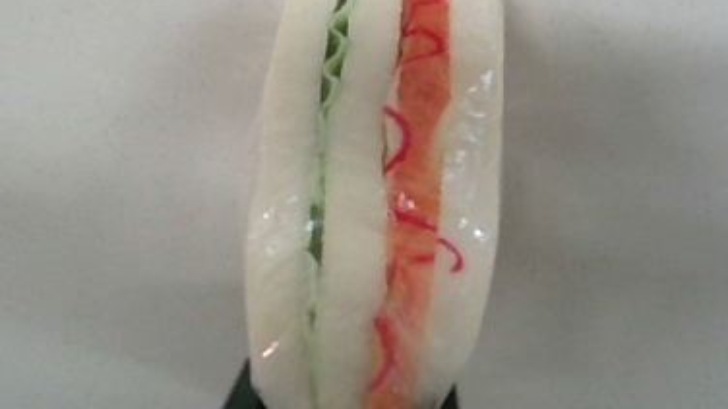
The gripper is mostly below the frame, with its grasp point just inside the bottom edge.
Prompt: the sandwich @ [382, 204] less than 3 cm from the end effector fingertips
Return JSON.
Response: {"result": false}

